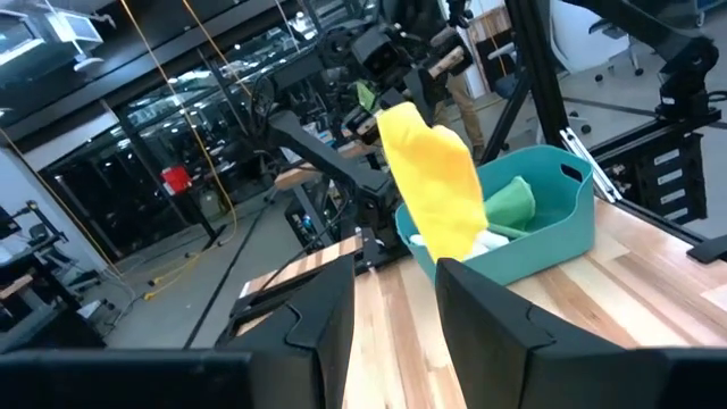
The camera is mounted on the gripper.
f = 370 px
(1) In this picture, how far from the camera is the spot at (x=56, y=194)?
[a] 213 cm
[b] 441 cm
Solution: b
(2) How far away from the viewer does the spot at (x=707, y=117) sit?
[a] 41 cm
[b] 26 cm
[c] 66 cm
[d] 107 cm
Solution: c
(3) Check: the spot at (x=39, y=166) nearer than 1000 cm to camera?
[a] No
[b] Yes
Solution: b
(4) depth from camera for the spot at (x=124, y=272)
[a] 137 cm
[b] 471 cm
[c] 254 cm
[d] 874 cm
Solution: b
(5) Guess how far the spot at (x=209, y=140) is from the lens.
[a] 452 cm
[b] 206 cm
Solution: a
(6) Tell me the distance from the viewpoint to the spot at (x=600, y=197).
[a] 306 cm
[b] 105 cm
[c] 180 cm
[d] 62 cm
Solution: d
(7) I'd like the distance from the camera to the spot at (x=174, y=38).
[a] 1803 cm
[b] 416 cm
[c] 866 cm
[d] 200 cm
Solution: b
